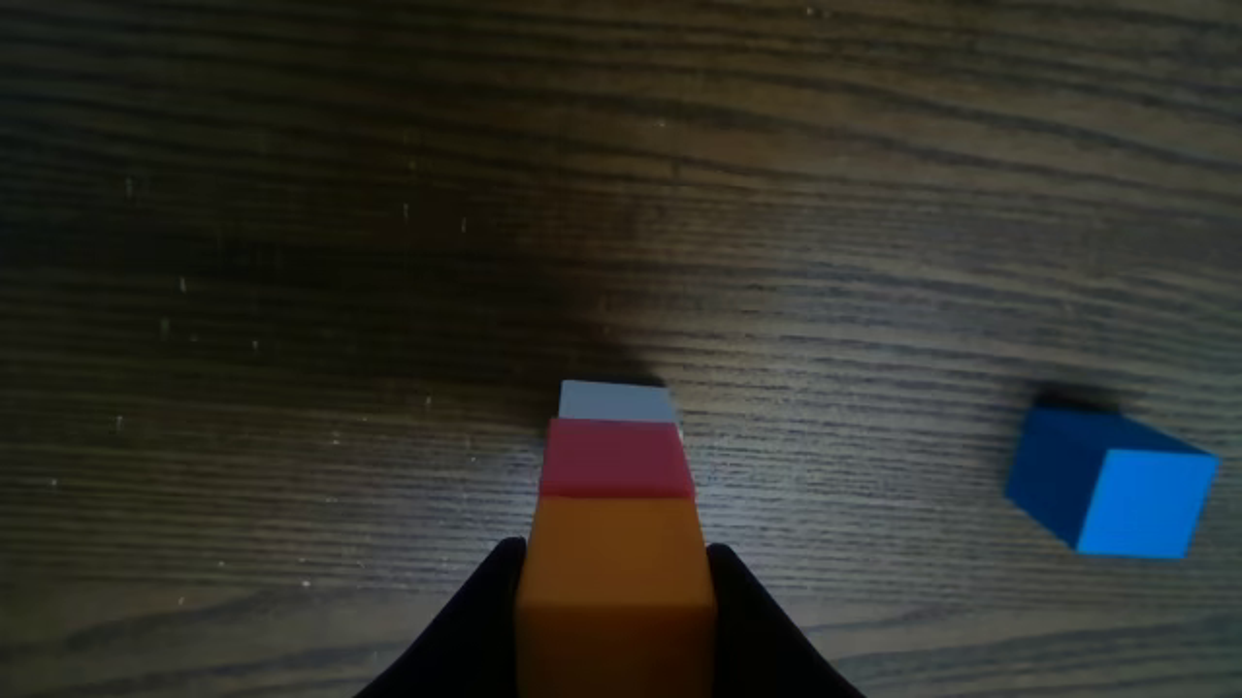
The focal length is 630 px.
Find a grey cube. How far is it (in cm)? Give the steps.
Location: (620, 404)
Edge pixels: (561, 398), (673, 406)
Apparent size = sqrt((673 - 561)^2 + (406 - 398)^2) = 112 px
True size ≈ 2.6 cm
Depth = focal length * true size / apparent size = 630 * 2.6 / 112 = 14.6 cm
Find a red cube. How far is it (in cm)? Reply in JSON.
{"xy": [616, 460], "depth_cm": 11.4}
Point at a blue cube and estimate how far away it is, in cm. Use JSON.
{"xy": [1112, 481], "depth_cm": 13.7}
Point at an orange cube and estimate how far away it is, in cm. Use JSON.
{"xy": [612, 563], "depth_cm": 8.6}
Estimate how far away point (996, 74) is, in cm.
13.9
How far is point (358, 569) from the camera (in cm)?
16.3
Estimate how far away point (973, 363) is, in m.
0.16
